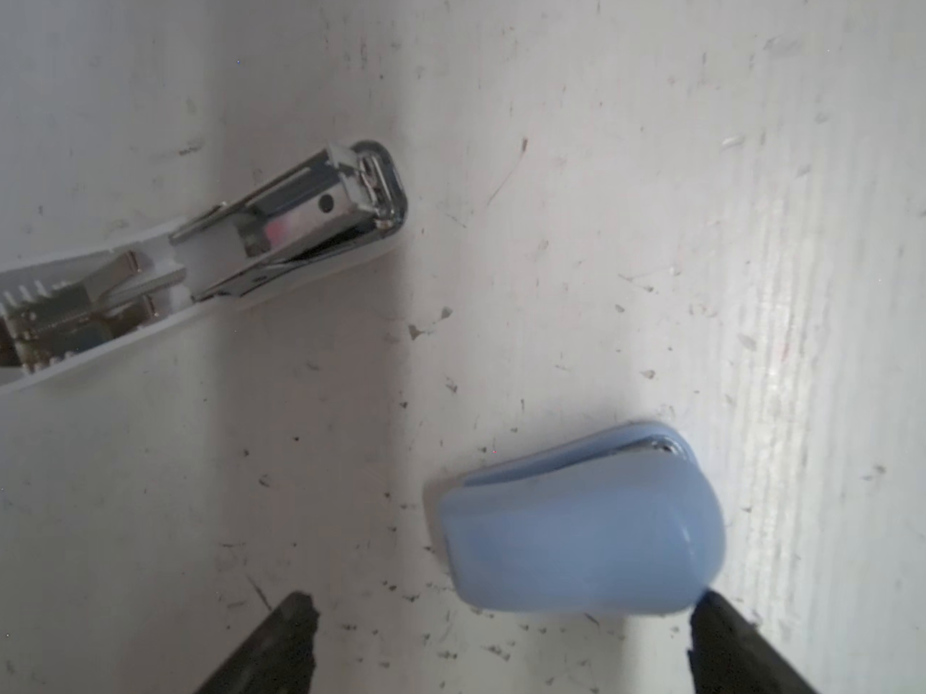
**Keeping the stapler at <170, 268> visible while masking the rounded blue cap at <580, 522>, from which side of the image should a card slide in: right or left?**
Right

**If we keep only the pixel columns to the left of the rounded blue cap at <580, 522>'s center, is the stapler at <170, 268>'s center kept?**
Yes

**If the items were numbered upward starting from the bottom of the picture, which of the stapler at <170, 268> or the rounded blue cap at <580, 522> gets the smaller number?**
The rounded blue cap

